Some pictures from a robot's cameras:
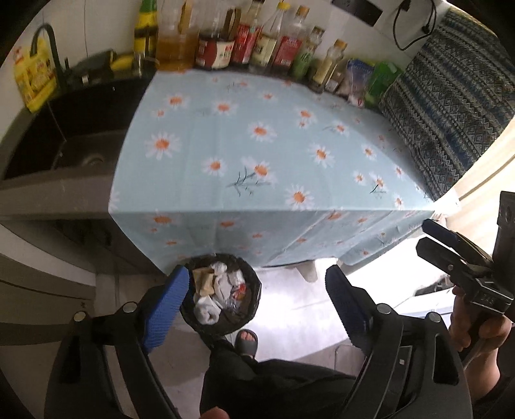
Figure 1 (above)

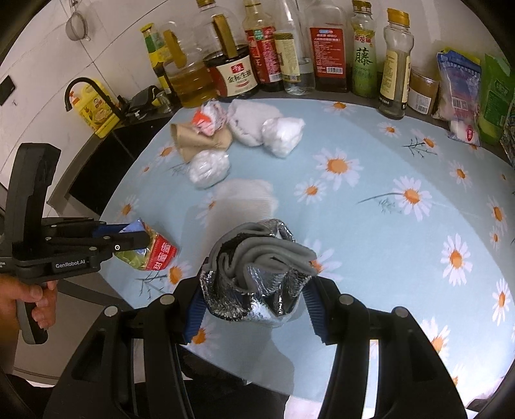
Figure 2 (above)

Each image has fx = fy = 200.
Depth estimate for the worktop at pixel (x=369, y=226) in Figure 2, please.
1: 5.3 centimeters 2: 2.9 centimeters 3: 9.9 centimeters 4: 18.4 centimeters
4
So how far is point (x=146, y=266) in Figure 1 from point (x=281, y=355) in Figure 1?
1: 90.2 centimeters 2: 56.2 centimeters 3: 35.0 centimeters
1
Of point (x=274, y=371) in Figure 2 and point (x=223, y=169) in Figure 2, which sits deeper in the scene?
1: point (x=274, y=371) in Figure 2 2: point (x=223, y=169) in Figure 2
2
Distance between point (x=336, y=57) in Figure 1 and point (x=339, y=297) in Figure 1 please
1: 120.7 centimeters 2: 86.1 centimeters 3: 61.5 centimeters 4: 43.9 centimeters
3
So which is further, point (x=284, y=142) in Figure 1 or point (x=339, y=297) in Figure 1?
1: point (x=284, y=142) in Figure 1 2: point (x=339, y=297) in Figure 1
1
